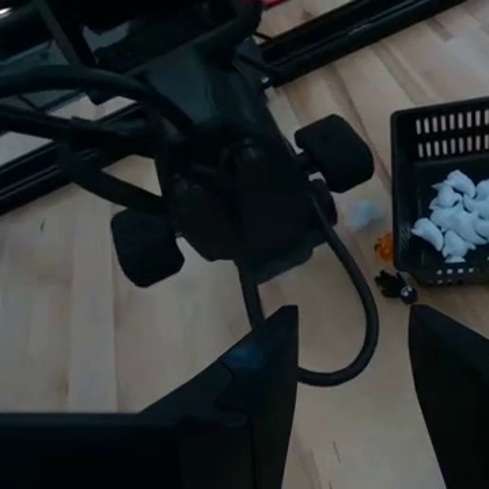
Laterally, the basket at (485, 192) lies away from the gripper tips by five inches right.
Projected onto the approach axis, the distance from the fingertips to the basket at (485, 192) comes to ten inches.
